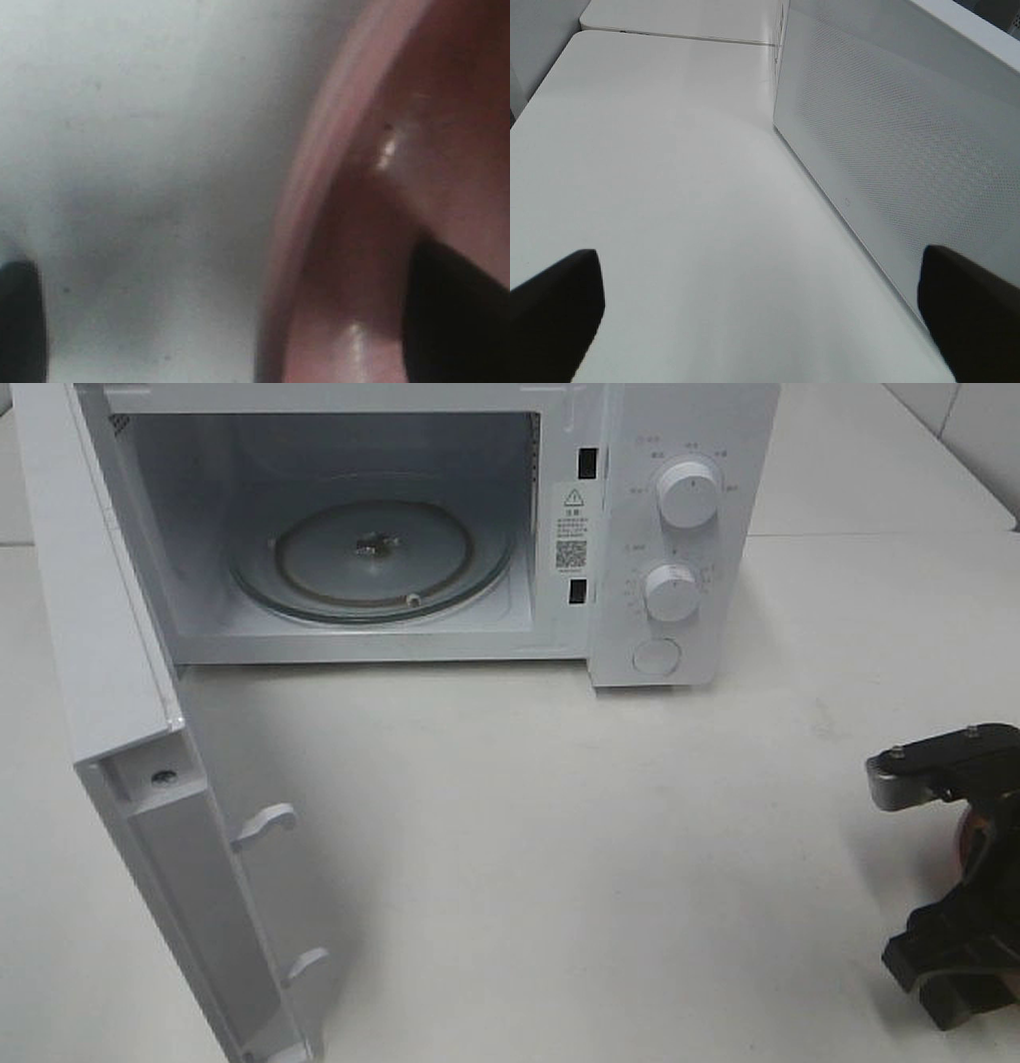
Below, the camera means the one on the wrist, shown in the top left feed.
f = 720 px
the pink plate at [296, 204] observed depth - 0.107 m
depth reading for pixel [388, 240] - 0.110 m
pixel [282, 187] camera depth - 0.107 m
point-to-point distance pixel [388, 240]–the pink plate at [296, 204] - 0.015 m
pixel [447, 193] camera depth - 0.107 m
